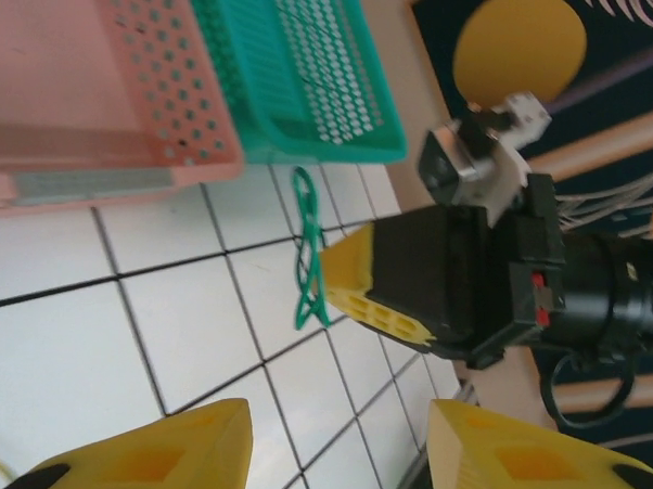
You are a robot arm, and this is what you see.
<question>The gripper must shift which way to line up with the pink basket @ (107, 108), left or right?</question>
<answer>left</answer>
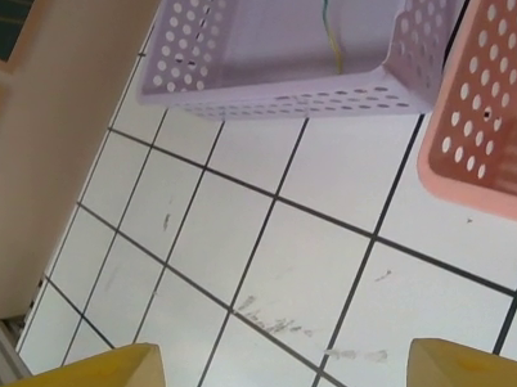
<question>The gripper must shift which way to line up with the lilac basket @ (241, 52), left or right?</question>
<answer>left</answer>
